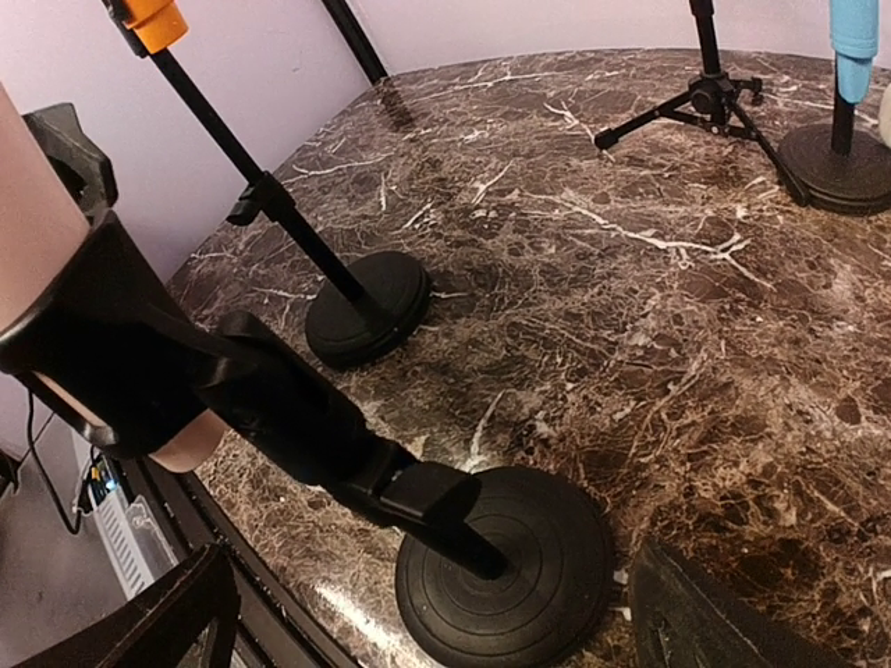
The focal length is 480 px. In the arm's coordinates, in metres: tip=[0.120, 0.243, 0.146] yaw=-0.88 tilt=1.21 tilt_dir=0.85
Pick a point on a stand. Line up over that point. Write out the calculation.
Stand: at (713, 93)
Spot straight below the gripper: (547, 628)
Gap right in the image: about 0.210 m
Gap up in the image: about 0.320 m
Image right, in the arm's axes = (cos(yaw), sin(yaw)) = (cos(-0.88), sin(-0.88)) = (0.637, -0.771)
Image up, in the arm's axes = (-sin(yaw), cos(yaw)) = (0.771, 0.637)
Move = gap right * image right + gap up * image up = 0.210 * (0.637, -0.771) + 0.320 * (0.771, 0.637) = (0.380, 0.042) m
New position = tip + move = (0.120, 0.243) + (0.380, 0.042) = (0.500, 0.285) m
Distance to move = sqrt(0.380^2 + 0.042^2) = 0.382 m
Lined up to begin with (within 0.02 m)? 0.382 >= 0.02, so no
